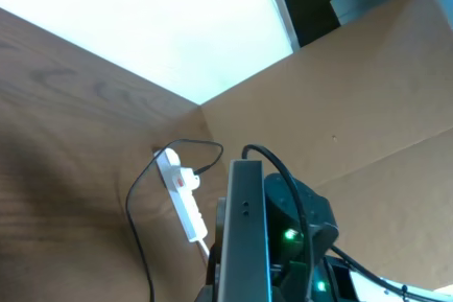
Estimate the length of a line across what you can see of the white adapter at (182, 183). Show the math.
Real span ≈ 20.5 cm
Edge pixels: (168, 149), (205, 236)
Span in the image = √((205 − 168)² + (236 − 149)²) = 95 px
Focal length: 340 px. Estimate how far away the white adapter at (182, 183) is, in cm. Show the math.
Distance from the camera = focal length × real span ÷ span in the image = 340 × 20.5 ÷ 95 = 73.4 cm
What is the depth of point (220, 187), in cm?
103.9
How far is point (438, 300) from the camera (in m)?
0.349
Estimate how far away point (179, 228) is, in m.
0.697
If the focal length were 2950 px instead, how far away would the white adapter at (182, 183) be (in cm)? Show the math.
Distance from the camera = focal length × real span ÷ span in the image = 2950 × 20.5 ÷ 95 = 636.6 cm
